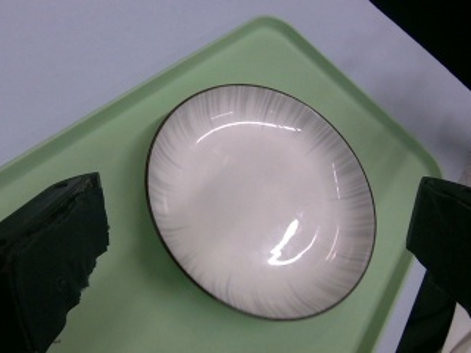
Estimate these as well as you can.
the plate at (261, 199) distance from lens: 25 cm
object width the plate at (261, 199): 18 cm
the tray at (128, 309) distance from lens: 20 cm
